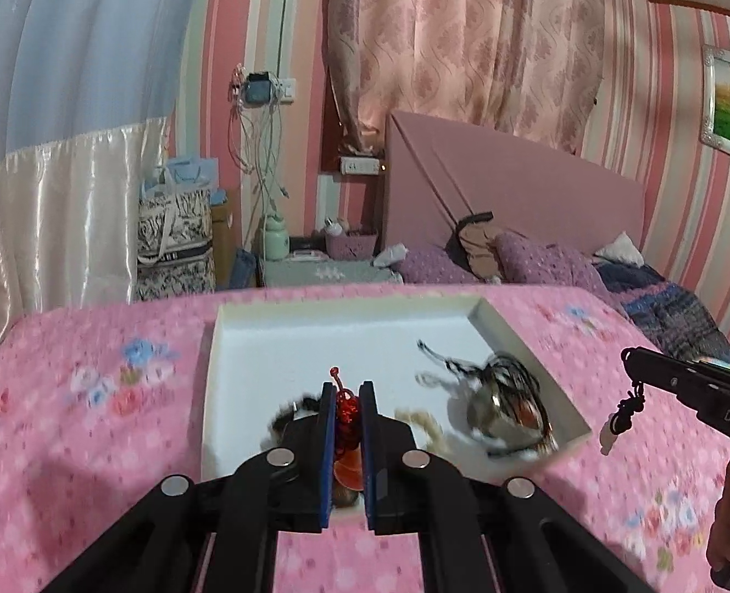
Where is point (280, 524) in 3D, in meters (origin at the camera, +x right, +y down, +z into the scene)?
(-0.017, 0.048, 0.058)

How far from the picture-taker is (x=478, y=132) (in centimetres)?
122.7

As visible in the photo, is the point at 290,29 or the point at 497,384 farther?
the point at 290,29

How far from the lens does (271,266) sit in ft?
3.84

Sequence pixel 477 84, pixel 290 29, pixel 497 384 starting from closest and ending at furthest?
1. pixel 497 384
2. pixel 290 29
3. pixel 477 84

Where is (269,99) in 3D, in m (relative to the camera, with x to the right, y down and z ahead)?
(-0.317, -0.683, 0.998)

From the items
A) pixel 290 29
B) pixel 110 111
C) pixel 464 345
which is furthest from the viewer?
pixel 290 29

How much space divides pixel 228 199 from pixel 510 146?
116.9 centimetres

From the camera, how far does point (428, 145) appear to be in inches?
46.23

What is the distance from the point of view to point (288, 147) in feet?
3.68

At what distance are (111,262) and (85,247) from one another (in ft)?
0.23

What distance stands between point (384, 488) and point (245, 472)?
3.1 centimetres

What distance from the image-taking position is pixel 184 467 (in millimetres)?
211

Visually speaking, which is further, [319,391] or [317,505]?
[319,391]

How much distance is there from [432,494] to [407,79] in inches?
52.44

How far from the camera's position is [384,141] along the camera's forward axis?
1156 millimetres

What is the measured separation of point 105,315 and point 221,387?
21.4 centimetres

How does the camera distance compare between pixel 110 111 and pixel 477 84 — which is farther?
pixel 477 84

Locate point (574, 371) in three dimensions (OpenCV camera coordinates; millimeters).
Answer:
(262, 90, 356)

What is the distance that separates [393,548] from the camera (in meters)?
0.18

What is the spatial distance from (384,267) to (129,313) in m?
0.97

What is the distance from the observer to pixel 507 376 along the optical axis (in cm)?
30.4

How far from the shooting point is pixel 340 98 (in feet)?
3.43
